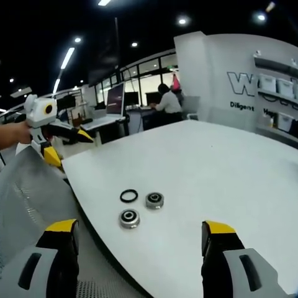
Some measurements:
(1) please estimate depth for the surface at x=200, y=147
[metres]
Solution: about 0.594 m
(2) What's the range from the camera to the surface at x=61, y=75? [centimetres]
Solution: about 303.1 cm
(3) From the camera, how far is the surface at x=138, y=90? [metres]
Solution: about 4.006 m
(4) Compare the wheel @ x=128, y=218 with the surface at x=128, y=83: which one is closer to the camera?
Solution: the wheel @ x=128, y=218
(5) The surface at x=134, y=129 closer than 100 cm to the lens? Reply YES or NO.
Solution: NO
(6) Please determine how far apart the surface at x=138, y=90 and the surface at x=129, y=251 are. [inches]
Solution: about 172.4 in
